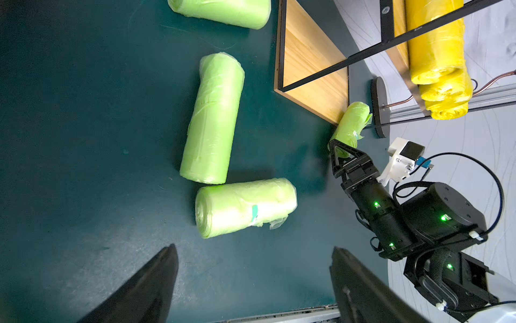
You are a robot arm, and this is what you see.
teleop check: sideways distance from claw to the outermost yellow roll at pixel <436, 49>? Centering the tool tip on the outermost yellow roll at pixel <436, 49> calls for a sideways translation of 19.8 cm to the right.
Camera frame question: should the TCP go up or down to point at the outermost yellow roll at pixel <436, 49>? In the gripper's camera frame, the direction toward the outermost yellow roll at pixel <436, 49> is up.
camera to the light green roll at pixel <232, 206> distance pls The depth of the light green roll at pixel <232, 206> is 19.9 cm.
Give the lateral move that would center the gripper on the light green roll at pixel <232, 206>. Centering the tool tip on the light green roll at pixel <232, 206> calls for a sideways translation of 2.6 cm to the left.
